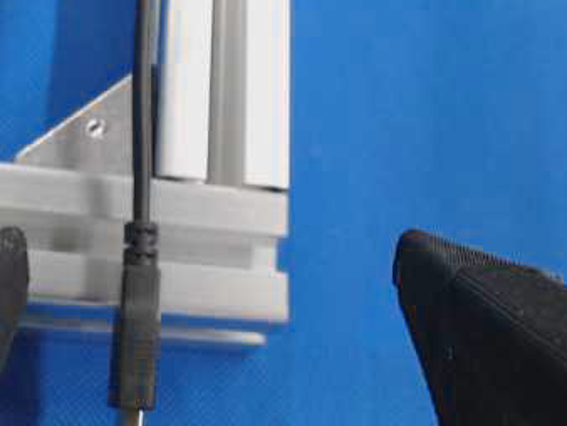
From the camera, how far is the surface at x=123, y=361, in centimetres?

I'd estimate 20.8 centimetres.

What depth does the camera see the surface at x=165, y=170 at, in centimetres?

Roughly 23.5 centimetres.

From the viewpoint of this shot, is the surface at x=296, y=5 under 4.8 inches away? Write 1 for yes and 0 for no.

0

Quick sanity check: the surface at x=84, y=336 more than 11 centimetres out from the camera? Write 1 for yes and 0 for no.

1

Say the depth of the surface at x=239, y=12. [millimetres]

Roughly 259 millimetres from the viewpoint.

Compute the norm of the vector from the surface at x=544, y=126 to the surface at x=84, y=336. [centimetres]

It's about 14.7 centimetres.

